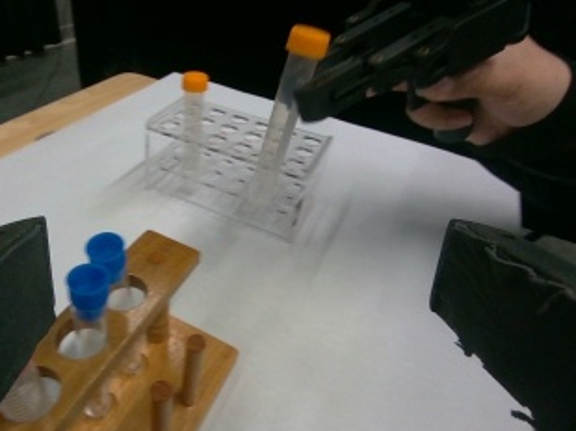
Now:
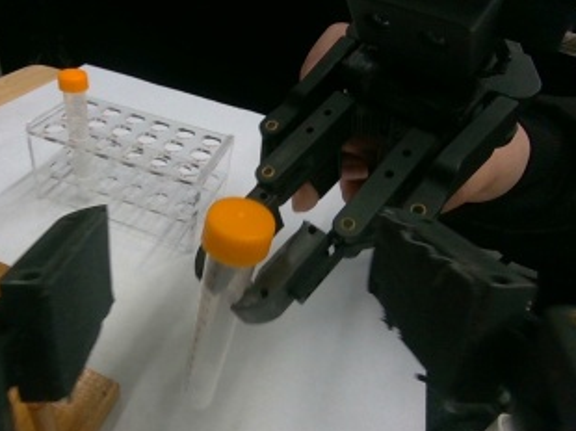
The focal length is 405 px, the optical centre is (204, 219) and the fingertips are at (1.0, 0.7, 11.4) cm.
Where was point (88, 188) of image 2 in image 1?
[194, 180]
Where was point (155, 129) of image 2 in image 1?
[258, 128]
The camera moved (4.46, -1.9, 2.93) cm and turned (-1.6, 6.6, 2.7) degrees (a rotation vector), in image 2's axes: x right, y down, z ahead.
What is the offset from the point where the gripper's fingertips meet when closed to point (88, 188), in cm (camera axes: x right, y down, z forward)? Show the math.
Match in image 1: (194, 180)
Lens distortion: small
Corrected for the turn = (194, 180) rotated by (1.6, -6.6, -2.7) degrees = (145, 170)
Shift in x = 145 - 88 = 57 px
Pixels from centre = 145 - 204 = -59 px
Depth = (focal length × move right - pixels from centre × move ahead) / shift = (405 × 4.46 - (-59) × 2.93) / 57 = (1806.3 - (-172.87)) / 57 = 1979.17 / 57 = 34.7 cm
Right of the camera = (x - centre x) × depth / focal length = (88 - 204) × 34.7 / 405 = -9.9 cm
Down from the camera = (y - centre y) × depth / focal length = (188 - 219) × 34.7 / 405 = -2.7 cm
From the fingertips = (right, down, depth) - fingertips = (-9.9, -2.7, 34.7) - (1.0, 0.7, 11.4) = (-10.9, -3.4, 23.3) cm
Between the fingers? no
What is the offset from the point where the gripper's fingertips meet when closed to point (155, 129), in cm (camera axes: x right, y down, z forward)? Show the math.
Match in image 1: (258, 128)
Lens distortion: small
Corrected for the turn = (258, 128) rotated by (1.6, -6.6, -2.7) degrees = (207, 115)
Shift in x = 207 - 155 = 52 px
Pixels from centre = 207 - 204 = 3 px
Depth = (focal length × move right - pixels from centre × move ahead) / shift = (405 × 4.46 - 3 × 2.93) / 52 = (1806.3 - 8.79) / 52 = 1797.51 / 52 = 34.6 cm
Right of the camera = (x - centre x) × depth / focal length = (155 - 204) × 34.6 / 405 = -4.2 cm
Down from the camera = (y - centre y) × depth / focal length = (129 - 219) × 34.6 / 405 = -7.7 cm
From the fingertips = (right, down, depth) - fingertips = (-4.2, -7.7, 34.6) - (1.0, 0.7, 11.4) = (-5.2, -8.4, 23.2) cm
Between the fingers? no
